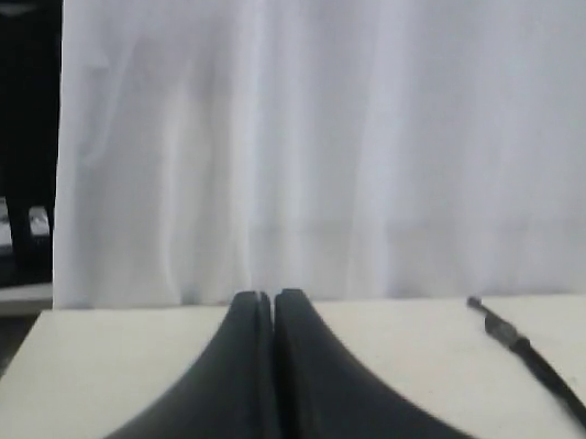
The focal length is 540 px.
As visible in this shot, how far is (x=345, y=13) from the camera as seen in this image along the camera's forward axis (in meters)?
0.641

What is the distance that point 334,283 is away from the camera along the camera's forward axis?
2.481ft

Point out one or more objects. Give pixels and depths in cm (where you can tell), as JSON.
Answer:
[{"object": "desk", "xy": [12, 294], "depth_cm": 75.9}, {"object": "cord", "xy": [551, 379]}]

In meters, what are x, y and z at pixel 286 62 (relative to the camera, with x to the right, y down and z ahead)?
(-0.008, -0.190, 0.651)

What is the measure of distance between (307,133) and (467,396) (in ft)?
1.149

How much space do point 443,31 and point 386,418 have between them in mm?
677

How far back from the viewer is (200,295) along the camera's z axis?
0.738m

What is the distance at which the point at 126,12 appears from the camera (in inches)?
24.06

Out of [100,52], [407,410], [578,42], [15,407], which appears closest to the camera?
[407,410]

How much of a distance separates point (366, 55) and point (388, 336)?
346 mm

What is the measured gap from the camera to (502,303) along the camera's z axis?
30.65 inches

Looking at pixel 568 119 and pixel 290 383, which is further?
pixel 568 119

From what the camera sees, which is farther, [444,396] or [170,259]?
[170,259]

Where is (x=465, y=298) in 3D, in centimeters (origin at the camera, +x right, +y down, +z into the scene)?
(24.6, 11.3, 79.1)

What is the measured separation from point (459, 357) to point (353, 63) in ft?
1.215

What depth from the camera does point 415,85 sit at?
2.258 feet

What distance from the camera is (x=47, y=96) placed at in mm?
739

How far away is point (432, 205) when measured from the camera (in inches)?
29.31
